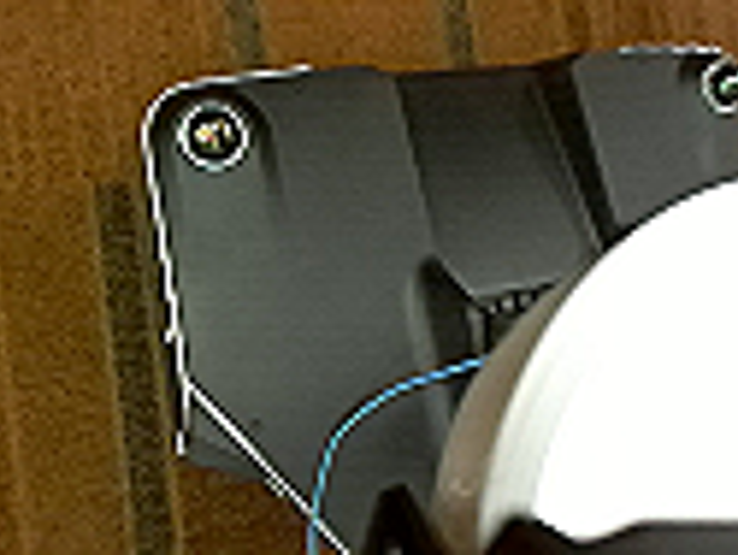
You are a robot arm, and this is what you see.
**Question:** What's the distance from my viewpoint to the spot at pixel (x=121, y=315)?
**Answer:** ~66.2cm

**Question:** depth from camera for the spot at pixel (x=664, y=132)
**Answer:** ~57.1cm

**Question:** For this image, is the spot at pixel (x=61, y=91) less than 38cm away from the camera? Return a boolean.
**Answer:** False

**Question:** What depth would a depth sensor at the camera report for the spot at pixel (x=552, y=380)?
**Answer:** ~11.8cm

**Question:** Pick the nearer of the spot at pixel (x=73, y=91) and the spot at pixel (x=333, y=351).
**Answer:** The spot at pixel (x=333, y=351)

